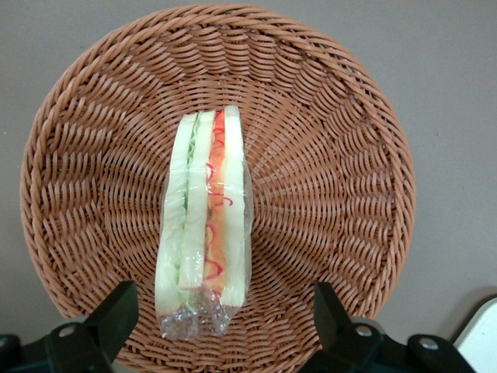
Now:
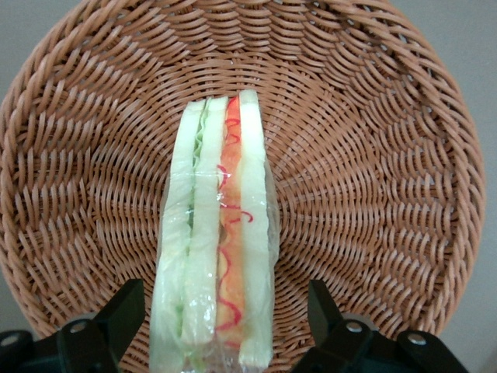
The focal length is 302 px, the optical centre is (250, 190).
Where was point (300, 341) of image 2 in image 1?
[277, 316]
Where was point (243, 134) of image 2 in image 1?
[226, 139]
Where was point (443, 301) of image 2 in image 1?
[386, 273]
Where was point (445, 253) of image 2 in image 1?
[388, 235]
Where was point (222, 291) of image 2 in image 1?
[209, 253]
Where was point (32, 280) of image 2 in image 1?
[52, 260]
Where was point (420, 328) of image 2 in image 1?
[370, 297]
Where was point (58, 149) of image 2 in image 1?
[76, 152]
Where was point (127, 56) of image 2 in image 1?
[135, 78]
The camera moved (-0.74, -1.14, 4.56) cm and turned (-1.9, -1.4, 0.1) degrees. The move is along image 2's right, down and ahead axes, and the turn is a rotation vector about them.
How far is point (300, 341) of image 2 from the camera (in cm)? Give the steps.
In image 1: (277, 316)
Lens distortion: small
Corrected for the turn = (277, 316) rotated by (1.9, 1.4, -0.1) degrees = (284, 305)
Shift in y = 305 - 341 = -36 px
Pixels from centre = 305 - 190 = 115 px
Depth = (focal length * move down - pixels from centre * move ahead) / shift = (302 * (-1.14) - 115 * 4.56) / (-36) = (-344.28 - 524.4) / (-36) = -868.68 / (-36) = 24.1 cm
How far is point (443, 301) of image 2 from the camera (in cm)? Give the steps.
In image 1: (386, 273)
Lens distortion: small
Corrected for the turn = (386, 273) rotated by (1.9, 1.4, -0.1) degrees = (394, 263)
Shift in x = 394 - 443 = -49 px
Pixels from centre = 394 - 250 = 144 px
Depth = (focal length * move right - pixels from centre * move ahead) / shift = (302 * (-0.74) - 144 * 4.56) / (-49) = (-223.48 - 656.64) / (-49) = -880.12 / (-49) = 18.0 cm
